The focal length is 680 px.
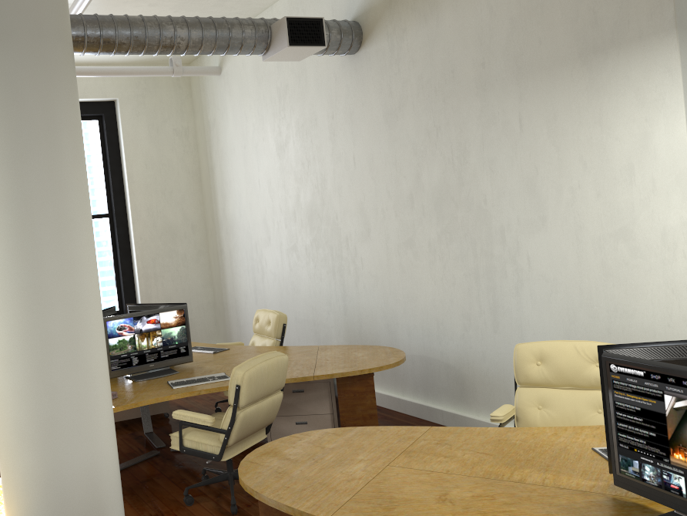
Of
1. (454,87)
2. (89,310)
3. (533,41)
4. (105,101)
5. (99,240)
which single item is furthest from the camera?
(99,240)

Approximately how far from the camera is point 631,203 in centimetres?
478

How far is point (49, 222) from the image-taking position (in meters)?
2.61

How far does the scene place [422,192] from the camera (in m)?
6.27

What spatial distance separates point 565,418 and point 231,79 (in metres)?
6.24

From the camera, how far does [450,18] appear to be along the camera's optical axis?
5764 millimetres

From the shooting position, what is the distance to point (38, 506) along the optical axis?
2619 millimetres

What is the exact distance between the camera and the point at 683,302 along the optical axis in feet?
15.1

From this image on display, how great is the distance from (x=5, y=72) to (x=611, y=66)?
3.75 m

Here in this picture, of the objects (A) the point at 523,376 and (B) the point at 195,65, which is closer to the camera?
(A) the point at 523,376

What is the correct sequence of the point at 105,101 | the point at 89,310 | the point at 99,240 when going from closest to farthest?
the point at 89,310
the point at 105,101
the point at 99,240

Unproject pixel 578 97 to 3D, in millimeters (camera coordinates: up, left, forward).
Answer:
(1063, -1513, 4968)

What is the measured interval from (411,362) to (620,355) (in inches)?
155

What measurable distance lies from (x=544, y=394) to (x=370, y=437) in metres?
1.31

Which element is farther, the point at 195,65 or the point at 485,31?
the point at 195,65

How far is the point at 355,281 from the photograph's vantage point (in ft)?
23.7

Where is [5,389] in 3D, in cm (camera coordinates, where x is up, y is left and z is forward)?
(-55, 138, 261)

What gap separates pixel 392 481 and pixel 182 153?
25.3 ft

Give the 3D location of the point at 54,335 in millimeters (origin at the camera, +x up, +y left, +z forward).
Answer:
(-321, 1164, 2620)

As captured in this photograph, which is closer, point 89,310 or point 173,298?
point 89,310

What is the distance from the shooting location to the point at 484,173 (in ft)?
18.6

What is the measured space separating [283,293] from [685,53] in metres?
5.04

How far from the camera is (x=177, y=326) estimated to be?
5.75 meters
